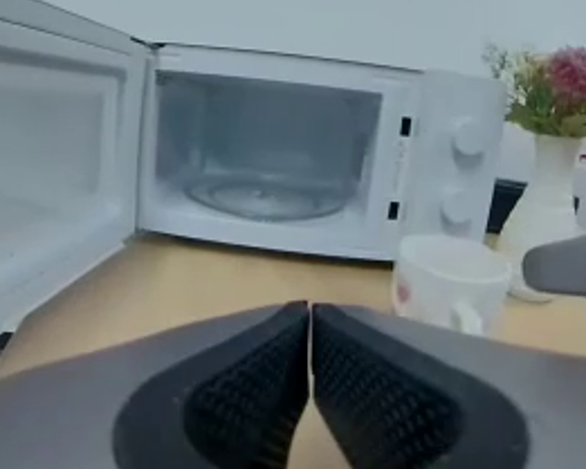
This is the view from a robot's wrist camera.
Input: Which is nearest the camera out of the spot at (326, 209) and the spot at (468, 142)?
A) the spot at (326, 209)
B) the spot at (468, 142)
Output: B) the spot at (468, 142)
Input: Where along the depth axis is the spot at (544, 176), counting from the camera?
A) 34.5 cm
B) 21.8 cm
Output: A) 34.5 cm
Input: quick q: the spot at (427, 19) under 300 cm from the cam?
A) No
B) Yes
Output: B) Yes
